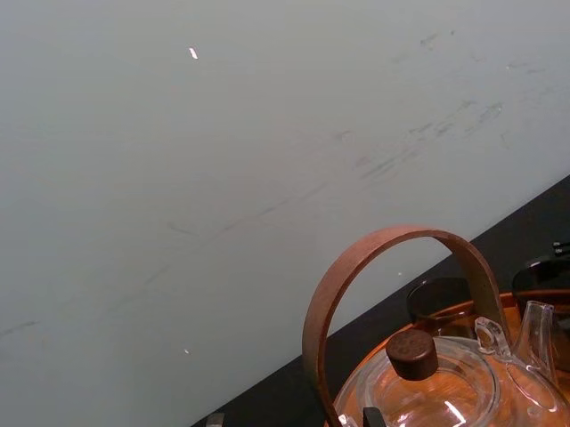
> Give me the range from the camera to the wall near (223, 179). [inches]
It's about 15.1 inches away.
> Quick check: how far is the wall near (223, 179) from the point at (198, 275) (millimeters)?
Roughly 113 millimeters.
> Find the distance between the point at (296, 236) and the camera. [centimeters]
The point at (296, 236) sits about 42.4 centimeters away.
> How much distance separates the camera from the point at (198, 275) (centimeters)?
40.1 centimeters.
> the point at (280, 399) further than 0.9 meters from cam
Nope
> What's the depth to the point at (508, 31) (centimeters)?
Somewhere near 45.0 centimeters.
